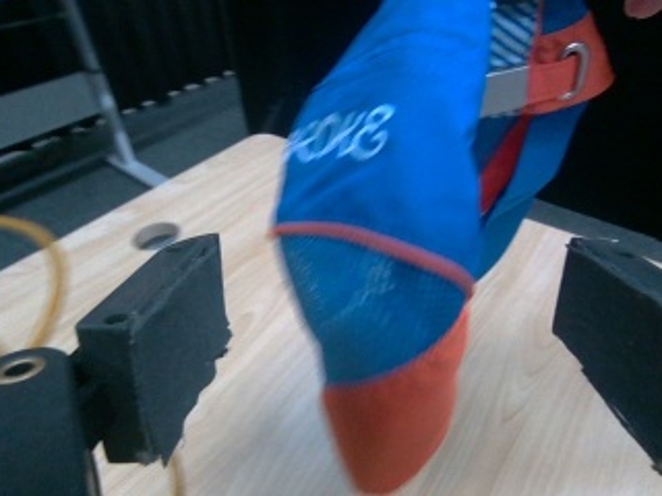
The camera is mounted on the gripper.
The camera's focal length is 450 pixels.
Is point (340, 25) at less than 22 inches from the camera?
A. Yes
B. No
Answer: B.
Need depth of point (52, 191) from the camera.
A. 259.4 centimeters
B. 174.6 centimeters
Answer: B.
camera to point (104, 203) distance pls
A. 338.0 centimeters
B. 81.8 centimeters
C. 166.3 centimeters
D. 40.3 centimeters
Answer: C.
